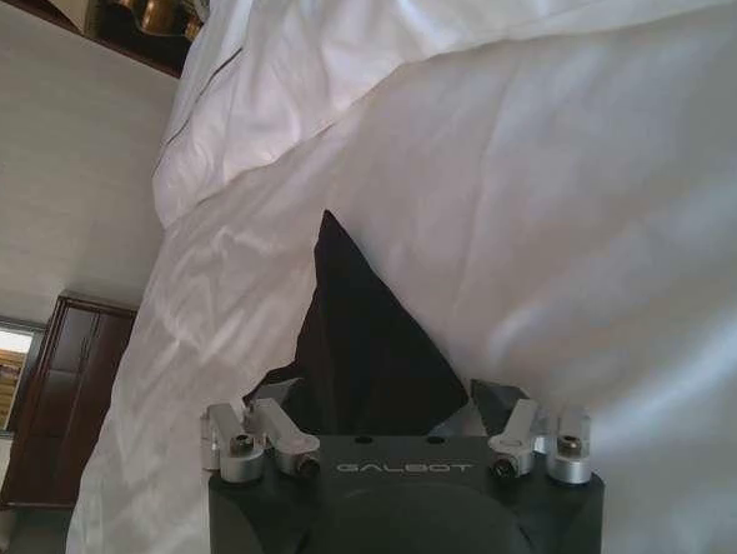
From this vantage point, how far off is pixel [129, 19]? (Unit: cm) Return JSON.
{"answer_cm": 295.4}
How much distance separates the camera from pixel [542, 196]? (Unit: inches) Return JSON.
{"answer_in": 8.6}
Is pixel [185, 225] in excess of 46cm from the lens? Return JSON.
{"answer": true}
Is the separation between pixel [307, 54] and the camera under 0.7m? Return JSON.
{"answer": true}
